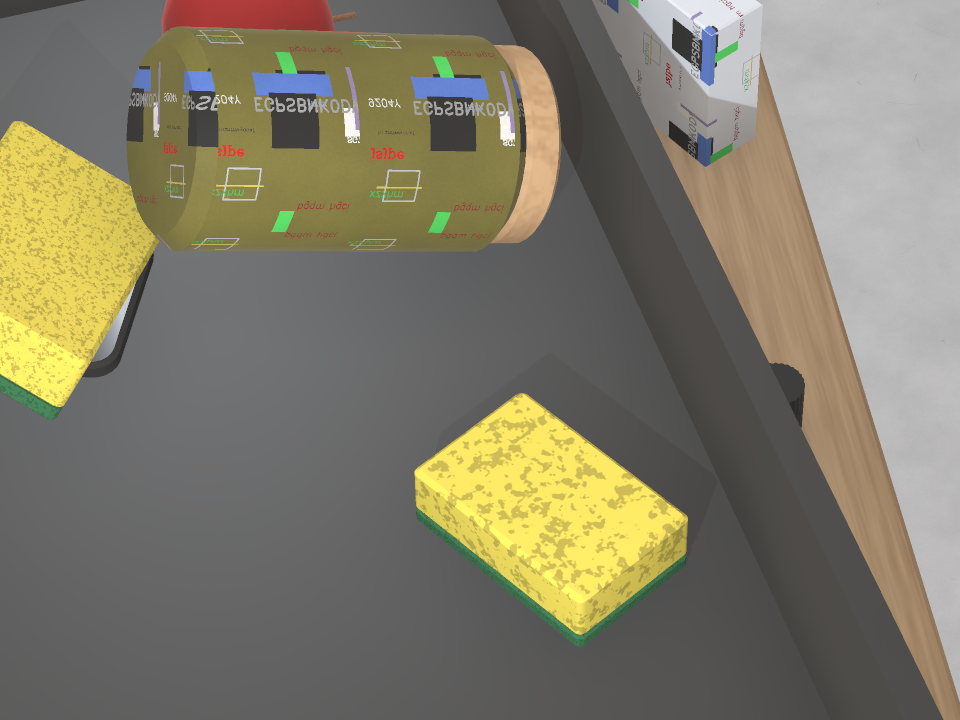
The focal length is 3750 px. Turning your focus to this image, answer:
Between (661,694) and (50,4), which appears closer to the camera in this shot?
(661,694)

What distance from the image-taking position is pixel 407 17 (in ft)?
5.086

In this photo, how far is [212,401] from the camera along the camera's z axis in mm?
1410

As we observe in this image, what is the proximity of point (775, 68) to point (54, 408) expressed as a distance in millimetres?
1138

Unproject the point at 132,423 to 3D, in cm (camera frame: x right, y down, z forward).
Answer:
(-13.0, 2.4, 140.3)

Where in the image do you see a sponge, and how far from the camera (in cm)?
(551, 518), 133.3 cm

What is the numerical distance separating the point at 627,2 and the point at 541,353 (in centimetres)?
15.3

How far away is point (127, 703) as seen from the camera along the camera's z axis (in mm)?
1315

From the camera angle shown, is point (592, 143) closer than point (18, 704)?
No

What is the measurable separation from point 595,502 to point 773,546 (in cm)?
6.5

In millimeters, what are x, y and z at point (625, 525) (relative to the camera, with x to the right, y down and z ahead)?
(52, 59, 1331)

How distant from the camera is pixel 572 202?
147.7cm

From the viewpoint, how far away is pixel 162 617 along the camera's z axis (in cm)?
134.1

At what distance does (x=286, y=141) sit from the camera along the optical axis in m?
1.361

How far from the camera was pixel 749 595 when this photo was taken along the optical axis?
1344 millimetres

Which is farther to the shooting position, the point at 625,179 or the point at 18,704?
the point at 625,179

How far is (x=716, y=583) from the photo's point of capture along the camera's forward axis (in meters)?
1.348

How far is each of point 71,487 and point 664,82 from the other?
0.958 feet
